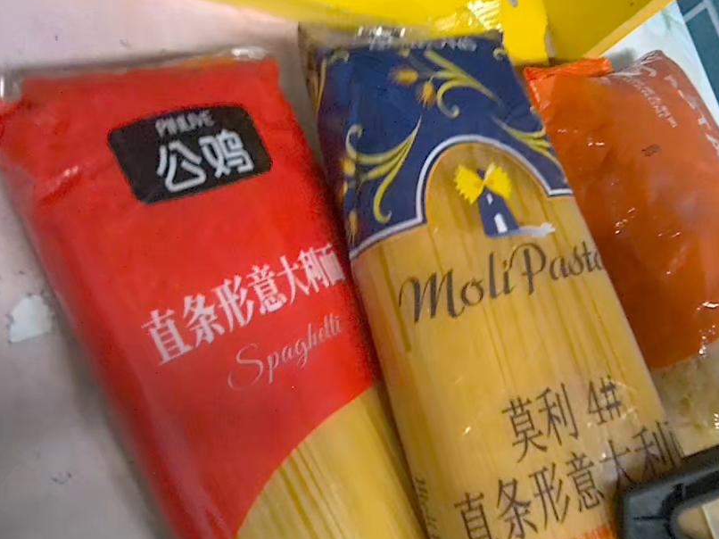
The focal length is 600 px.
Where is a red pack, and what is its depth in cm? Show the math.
Pixel: (197, 286)
Endpoints: (144, 480), (381, 388)
Size in pixels = √((381 - 144)² + (480 - 388)²) = 254 px
True size ≈ 6.4 cm
Distance from the camera = focal length · true size / size in pixels = 600 · 6.4 / 254 = 15.1 cm
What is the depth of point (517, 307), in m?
0.17
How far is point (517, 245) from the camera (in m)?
0.17
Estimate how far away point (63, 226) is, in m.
0.14
